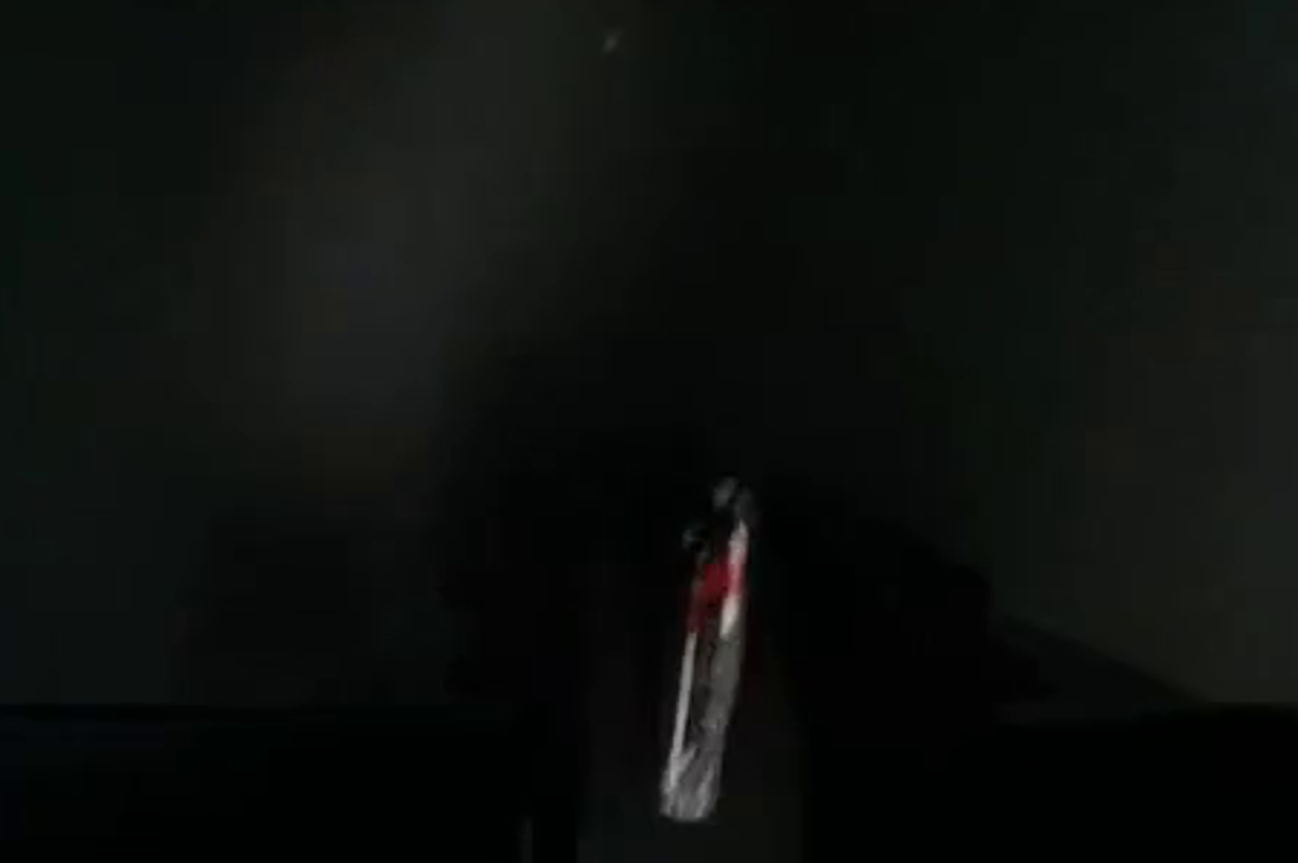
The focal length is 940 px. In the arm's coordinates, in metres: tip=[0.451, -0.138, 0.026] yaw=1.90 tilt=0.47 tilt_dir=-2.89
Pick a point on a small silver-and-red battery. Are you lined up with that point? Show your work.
Small silver-and-red battery: pixel (700, 648)
Going straight down, the gripper lands at: (651, 495)
Offset right in the image ≈ 0.006 m
Offset up in the image ≈ -0.021 m
Image right, in the arm's axes = (cos(yaw), sin(yaw)) = (cos(1.90), sin(1.90)) = (-0.323, 0.946)
Image up, in the arm's axes = (-sin(yaw), cos(yaw)) = (-0.946, -0.323)
Move = offset right · image right + offset up · image up = 0.006 · (-0.323, 0.946) + (-0.021) · (-0.946, -0.323) = (0.018, 0.012) m
Target = tip + move = (0.451, -0.138) + (0.018, 0.012) = (0.469, -0.126) m
Length of the move = √(0.018² + 0.012²) = 0.022 m
Lined up (within 0.02 m)? 0.022 ≥ 0.02, so no
